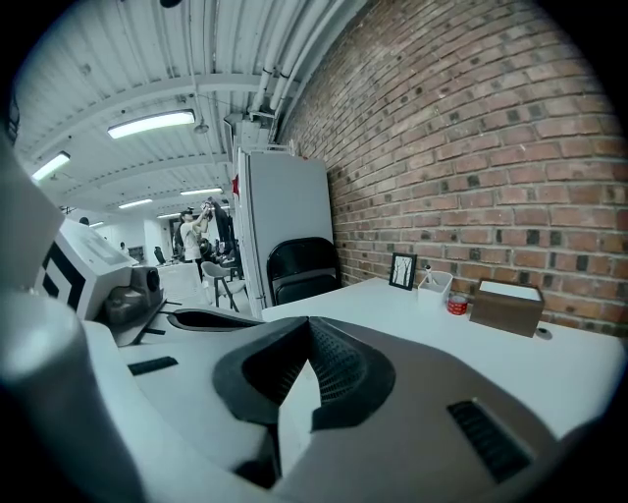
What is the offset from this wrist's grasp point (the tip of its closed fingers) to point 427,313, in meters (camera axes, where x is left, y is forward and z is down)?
(-0.365, 0.266, 0.153)

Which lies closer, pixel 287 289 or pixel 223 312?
pixel 223 312

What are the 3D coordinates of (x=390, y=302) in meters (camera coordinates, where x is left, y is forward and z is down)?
(-0.286, 0.493, 0.200)

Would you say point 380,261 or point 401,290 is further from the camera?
point 380,261

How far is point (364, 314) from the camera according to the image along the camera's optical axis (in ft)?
1.460

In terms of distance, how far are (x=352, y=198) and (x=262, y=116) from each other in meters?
1.844

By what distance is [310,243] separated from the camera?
0.845 meters

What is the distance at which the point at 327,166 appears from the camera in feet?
3.348

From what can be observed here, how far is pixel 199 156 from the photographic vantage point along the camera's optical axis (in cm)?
235.7

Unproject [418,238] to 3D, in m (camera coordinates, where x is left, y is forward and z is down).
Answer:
(-0.433, 0.531, -0.039)

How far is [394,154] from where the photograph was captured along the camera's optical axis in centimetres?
54.5

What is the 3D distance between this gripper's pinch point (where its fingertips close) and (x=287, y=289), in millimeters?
725

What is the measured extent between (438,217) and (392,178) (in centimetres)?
27.0

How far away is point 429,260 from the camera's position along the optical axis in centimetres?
49.9

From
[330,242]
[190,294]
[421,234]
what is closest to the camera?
[421,234]

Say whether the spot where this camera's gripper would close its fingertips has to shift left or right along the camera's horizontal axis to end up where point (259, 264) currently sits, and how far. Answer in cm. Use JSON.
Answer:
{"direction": "left", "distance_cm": 28.3}

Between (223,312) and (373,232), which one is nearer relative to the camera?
(223,312)

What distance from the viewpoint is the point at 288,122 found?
61.30 inches

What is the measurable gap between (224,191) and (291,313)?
4503 millimetres

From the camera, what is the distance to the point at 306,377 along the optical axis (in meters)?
0.244

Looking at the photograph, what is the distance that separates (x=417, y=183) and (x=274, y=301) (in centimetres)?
88.8

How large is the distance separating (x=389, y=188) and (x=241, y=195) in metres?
0.735

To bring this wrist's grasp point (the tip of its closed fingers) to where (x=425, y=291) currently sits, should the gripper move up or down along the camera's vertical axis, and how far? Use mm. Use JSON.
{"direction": "down", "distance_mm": 93}

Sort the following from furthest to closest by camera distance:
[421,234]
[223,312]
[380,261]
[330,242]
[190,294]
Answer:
[190,294] > [330,242] > [380,261] > [421,234] > [223,312]

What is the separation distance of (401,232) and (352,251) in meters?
0.368

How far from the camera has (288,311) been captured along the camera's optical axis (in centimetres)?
51.2

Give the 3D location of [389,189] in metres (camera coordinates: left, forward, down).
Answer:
(-0.355, 0.618, -0.273)
